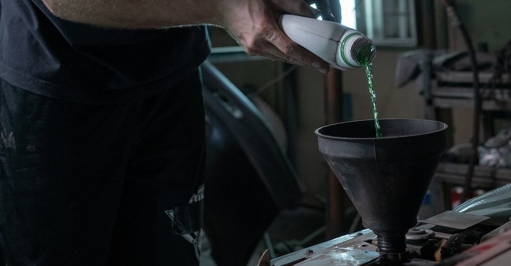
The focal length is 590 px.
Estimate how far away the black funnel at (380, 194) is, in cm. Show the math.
Edge pixels: (384, 118), (385, 254)
Physical size ≈ 21.0 cm
Apparent size = √((385 - 384)² + (254 - 118)²) = 136 px
Distance = focal length × physical size / apparent size = 590 × 21.0 / 136 = 91.1 cm
